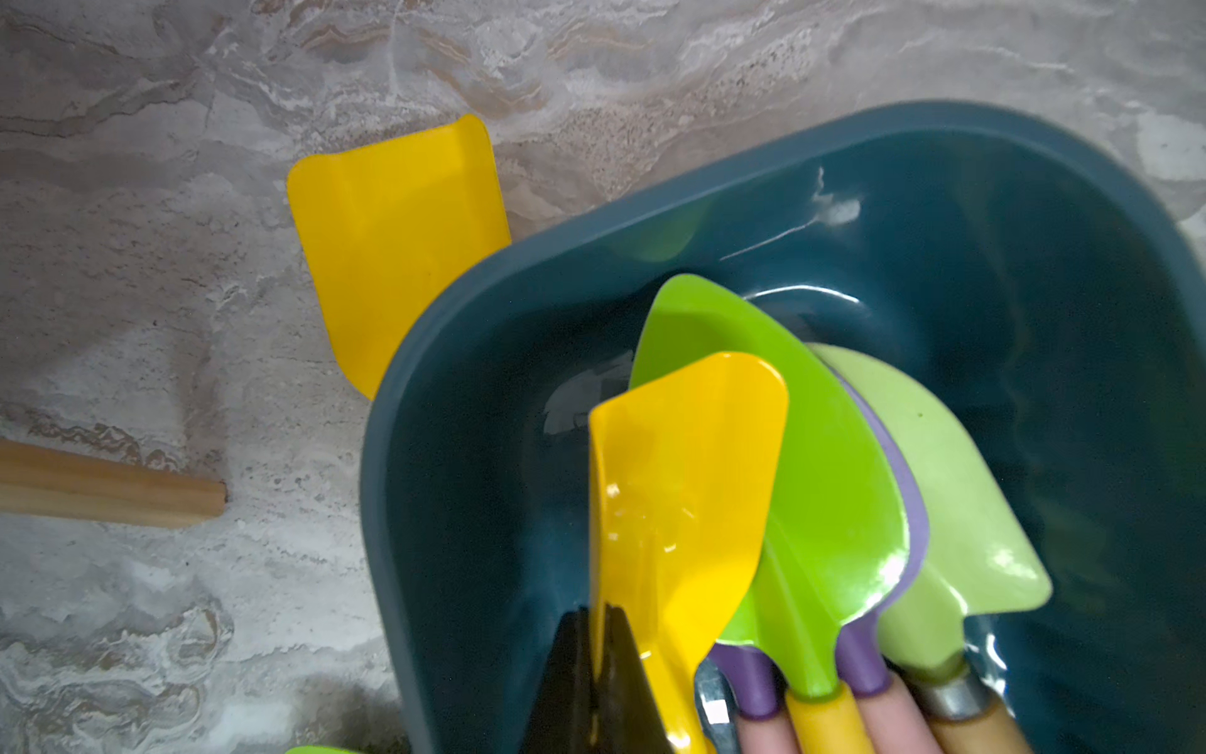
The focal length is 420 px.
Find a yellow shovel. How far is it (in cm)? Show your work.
Position in the image: (399, 215)
Edges: (314, 284), (508, 233)
Apparent span = sqrt((508 - 314)**2 + (284 - 233)**2) = 201 px
True span ~ 6.2 cm
Distance from the camera = focal length * true span / apparent span = 420 * 6.2 / 201 = 13.0 cm
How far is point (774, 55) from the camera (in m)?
0.14
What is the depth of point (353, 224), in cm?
13.7
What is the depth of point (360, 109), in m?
0.15
